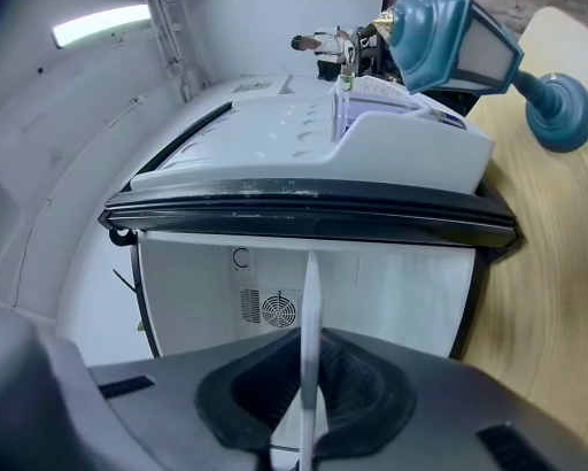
From where the camera sits, does the surface at (440, 329) lie nearer than the surface at (218, 315)? True or false?
true
What is the distance between the camera and the surface at (423, 198)? Reply in plain English.
Close to 10.1 cm.
How far does the camera sit from the surface at (471, 226)? Reply in plain English.
About 9.8 cm from the camera.
Now determine: the surface at (331, 267) or the surface at (422, 228), which is farther from the camera? Reply in plain English.
The farther one is the surface at (331, 267).
What distance is the surface at (323, 170) from the camera at? Reply in plain English.
11.8 cm or so.
Please compute the straight-line distance between the surface at (218, 315) and the surface at (423, 198). Reply in plain English.
Straight line: 43.5 cm.
